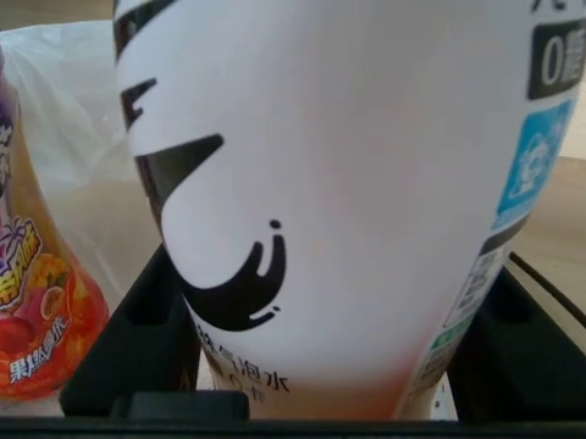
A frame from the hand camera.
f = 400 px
I'd like the distance from the camera to pixel [425, 51]. Reply in plain English.

1.8 in.

What depth would a depth sensor at the camera report for pixel [361, 368]? Reply in plain English.

Estimated at 2.7 in.

How far does pixel [128, 410] lie from the point of view of this shot? Reply in plain English.

Roughly 2.5 in.

Measure how far pixel [382, 405] and the bottle seen at [338, 183] are from each other. Reply in plain English.

approx 1.9 in

Estimate the distance from the camera to pixel [108, 240]. Reply in plain English.

Approximately 9.9 in.

Pixel [361, 368] and pixel [398, 104]: distance? Reply in plain English.

About 1.8 in apart.

How far does the bottle seen at [338, 183] lie from the point of view of this shot? Reply in plain English.

The bottle seen at [338, 183] sits about 2.0 in away.

